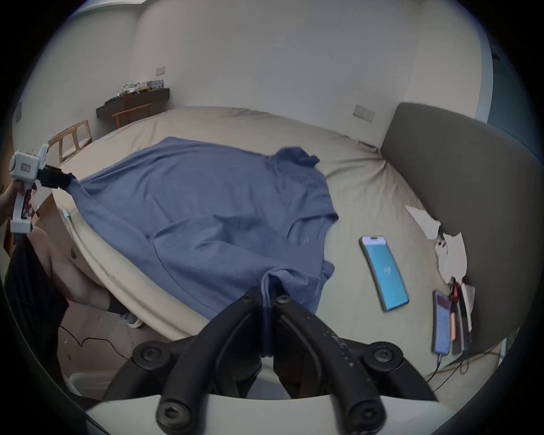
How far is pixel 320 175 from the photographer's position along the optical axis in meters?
0.354

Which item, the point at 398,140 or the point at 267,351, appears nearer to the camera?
the point at 267,351

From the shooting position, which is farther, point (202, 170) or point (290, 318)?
point (202, 170)

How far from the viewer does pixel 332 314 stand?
17.7 cm

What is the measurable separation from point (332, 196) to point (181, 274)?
0.304 meters

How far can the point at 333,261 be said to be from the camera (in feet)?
0.753

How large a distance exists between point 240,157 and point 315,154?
216mm

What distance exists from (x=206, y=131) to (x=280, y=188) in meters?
0.319

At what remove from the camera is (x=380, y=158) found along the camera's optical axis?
1.898ft

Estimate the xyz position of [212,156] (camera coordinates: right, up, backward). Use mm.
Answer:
(-135, 138, -330)

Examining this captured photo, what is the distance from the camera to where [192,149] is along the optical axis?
333 mm

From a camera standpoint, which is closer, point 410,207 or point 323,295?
point 323,295

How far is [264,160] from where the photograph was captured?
1.155 ft

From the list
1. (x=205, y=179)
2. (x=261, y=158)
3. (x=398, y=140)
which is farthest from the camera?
(x=398, y=140)

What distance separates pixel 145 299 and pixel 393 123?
1.325 meters

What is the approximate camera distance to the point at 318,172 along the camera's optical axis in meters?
0.364

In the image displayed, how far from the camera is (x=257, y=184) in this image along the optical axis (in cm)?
29.5

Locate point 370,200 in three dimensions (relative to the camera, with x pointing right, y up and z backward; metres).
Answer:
(0.241, 0.042, -0.347)

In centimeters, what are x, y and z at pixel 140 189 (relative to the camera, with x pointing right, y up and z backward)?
(-25.1, 5.3, -23.7)

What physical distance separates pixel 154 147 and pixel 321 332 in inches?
18.98

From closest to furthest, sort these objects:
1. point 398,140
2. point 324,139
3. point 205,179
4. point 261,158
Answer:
point 205,179, point 261,158, point 324,139, point 398,140

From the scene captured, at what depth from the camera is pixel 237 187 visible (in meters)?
0.281

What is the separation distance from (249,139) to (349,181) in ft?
0.968
